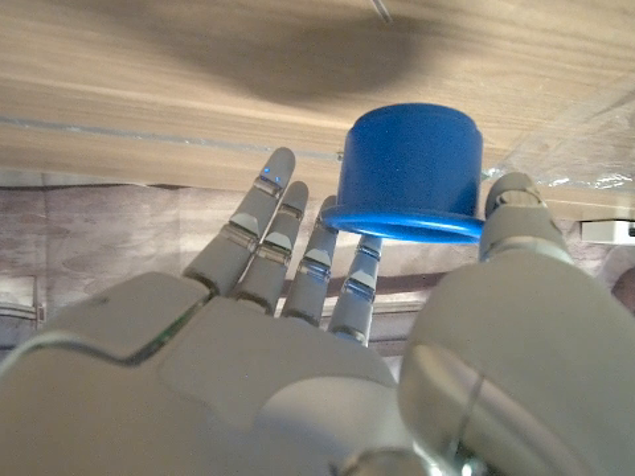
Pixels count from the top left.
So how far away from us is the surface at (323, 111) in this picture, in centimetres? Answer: 21.4 centimetres
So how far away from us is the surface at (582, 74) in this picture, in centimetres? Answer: 15.8 centimetres
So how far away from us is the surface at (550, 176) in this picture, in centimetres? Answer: 34.6 centimetres
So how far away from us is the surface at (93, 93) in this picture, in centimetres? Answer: 20.6 centimetres
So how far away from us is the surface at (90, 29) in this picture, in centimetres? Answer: 14.4 centimetres
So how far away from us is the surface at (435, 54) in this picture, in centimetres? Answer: 14.8 centimetres
